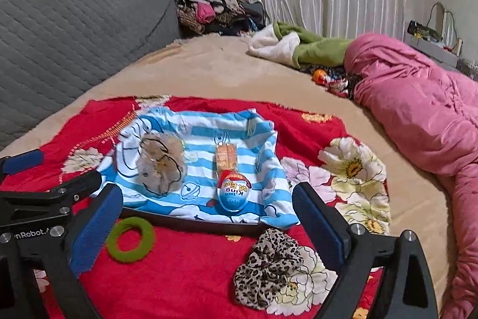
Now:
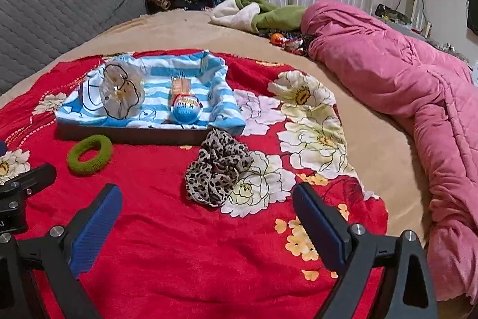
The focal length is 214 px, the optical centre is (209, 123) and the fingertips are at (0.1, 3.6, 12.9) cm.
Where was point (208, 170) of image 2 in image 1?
[259, 278]
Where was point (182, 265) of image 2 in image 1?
out of view
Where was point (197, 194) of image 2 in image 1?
[246, 299]
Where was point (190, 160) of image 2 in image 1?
[240, 261]
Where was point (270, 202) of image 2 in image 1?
[314, 304]
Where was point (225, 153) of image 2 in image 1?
[276, 257]
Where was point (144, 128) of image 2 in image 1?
[189, 218]
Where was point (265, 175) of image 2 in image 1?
[312, 274]
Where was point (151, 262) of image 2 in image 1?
out of view
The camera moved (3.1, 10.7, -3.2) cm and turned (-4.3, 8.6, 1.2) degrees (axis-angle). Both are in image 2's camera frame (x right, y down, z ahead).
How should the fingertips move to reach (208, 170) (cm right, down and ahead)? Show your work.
In image 1: (259, 278)
Lens distortion: too large to triangulate
Estimated depth: about 24.6 cm
Right of the camera = (x - centre x) * depth / focal length = (208 - 209) * 24.6 / 214 = -0.1 cm
Down from the camera = (y - centre y) * depth / focal length = (170 - 123) * 24.6 / 214 = 5.4 cm
Offset = (right, down, depth) - fingertips = (-0.1, 5.4, 24.6) - (0.1, 3.6, 12.9) = (-0.2, 1.8, 11.7) cm
Between the fingers? no
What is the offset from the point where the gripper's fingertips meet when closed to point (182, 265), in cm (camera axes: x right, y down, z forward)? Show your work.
In image 1: out of view, so can't triangulate
Estimated depth: about 17.0 cm
Right of the camera: about -2.6 cm
Down from the camera: about 13.4 cm
Offset = (right, down, depth) - fingertips = (-2.6, 13.4, 17.0) - (0.1, 3.6, 12.9) = (-2.7, 9.8, 4.1) cm
Between the fingers? no
